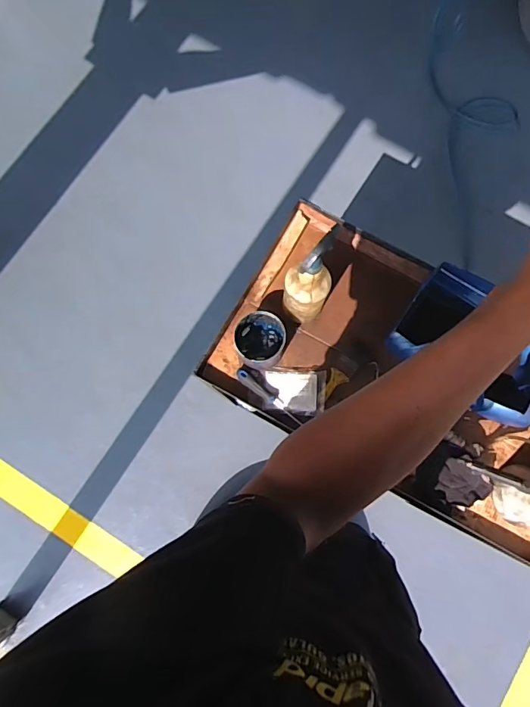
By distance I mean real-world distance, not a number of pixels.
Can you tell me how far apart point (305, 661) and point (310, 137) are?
2.262 meters

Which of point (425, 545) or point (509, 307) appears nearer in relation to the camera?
point (509, 307)

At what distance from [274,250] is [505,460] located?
65.3cm

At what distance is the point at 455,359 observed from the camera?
306 millimetres

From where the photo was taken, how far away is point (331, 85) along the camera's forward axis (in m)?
2.043

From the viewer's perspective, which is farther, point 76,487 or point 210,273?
point 210,273

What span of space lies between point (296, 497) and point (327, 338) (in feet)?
2.106

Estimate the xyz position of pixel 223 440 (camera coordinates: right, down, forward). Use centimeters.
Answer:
(-15.5, 32.5, 165.7)

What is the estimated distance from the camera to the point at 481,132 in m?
1.831

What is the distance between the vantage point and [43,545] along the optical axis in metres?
1.527

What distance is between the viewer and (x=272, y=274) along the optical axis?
0.956 metres

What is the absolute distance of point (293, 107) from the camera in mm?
2095

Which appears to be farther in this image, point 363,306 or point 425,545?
point 425,545

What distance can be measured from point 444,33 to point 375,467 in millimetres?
2185

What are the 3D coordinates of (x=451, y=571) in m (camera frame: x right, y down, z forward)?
(0.658, 0.770, 1.557)

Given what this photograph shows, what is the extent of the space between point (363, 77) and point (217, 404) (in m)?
1.647

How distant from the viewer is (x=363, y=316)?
3.166 feet

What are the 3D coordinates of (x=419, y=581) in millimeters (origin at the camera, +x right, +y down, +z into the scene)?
(539, 799, 1544)

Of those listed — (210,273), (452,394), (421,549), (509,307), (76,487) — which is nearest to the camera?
(509,307)

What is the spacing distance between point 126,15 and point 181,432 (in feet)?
6.476

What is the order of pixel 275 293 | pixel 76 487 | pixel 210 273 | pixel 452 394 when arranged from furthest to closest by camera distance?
pixel 210 273 > pixel 76 487 > pixel 275 293 > pixel 452 394

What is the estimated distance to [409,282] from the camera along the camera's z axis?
970 millimetres

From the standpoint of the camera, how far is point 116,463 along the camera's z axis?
1.598 metres
